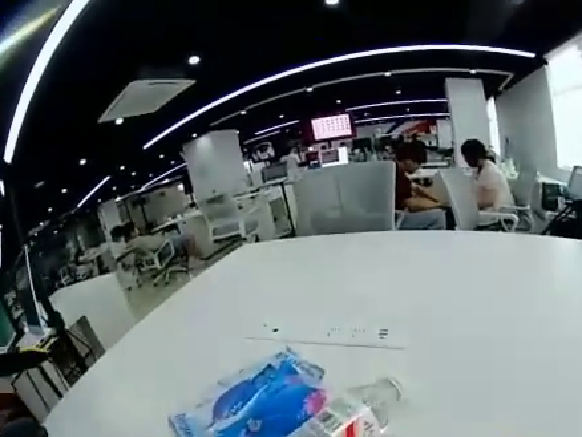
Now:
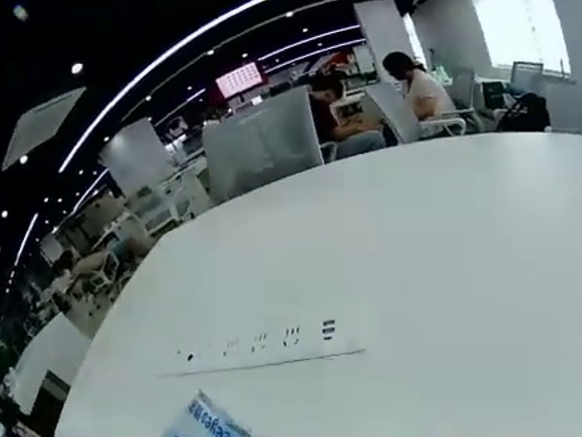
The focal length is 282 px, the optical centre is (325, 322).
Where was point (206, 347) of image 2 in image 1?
[289, 326]
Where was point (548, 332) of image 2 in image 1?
[521, 361]
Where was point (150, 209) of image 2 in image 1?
[220, 216]
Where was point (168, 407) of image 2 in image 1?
[246, 357]
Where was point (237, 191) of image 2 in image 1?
[313, 230]
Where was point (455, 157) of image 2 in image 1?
[495, 247]
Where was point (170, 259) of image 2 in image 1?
[252, 263]
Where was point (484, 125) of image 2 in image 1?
[535, 224]
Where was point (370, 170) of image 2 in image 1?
[429, 243]
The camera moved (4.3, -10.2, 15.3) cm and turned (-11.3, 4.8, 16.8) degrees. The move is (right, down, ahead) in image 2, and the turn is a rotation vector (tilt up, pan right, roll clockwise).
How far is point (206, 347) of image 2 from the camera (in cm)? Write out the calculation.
Same point in image 1: (289, 326)
Lens distortion: too large to triangulate
Estimated depth ≈ 37.3 cm
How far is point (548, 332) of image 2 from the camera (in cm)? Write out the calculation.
Same point in image 1: (521, 361)
Lens distortion: too large to triangulate
Estimated depth ≈ 20.7 cm
